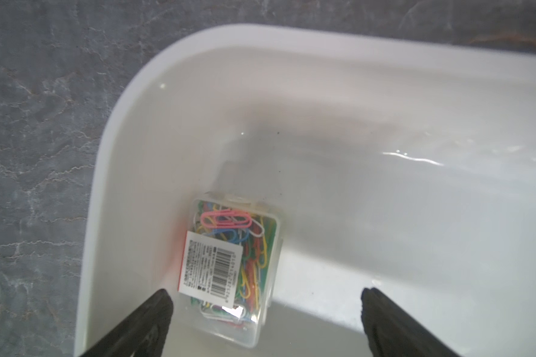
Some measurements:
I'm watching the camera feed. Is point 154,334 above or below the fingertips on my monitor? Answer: In the shot, point 154,334 is below the fingertips.
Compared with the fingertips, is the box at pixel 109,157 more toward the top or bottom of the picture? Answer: The box at pixel 109,157 is nearer the top of the picture than the fingertips.
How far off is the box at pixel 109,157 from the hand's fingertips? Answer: The fingertips are 8.4cm from the box at pixel 109,157.
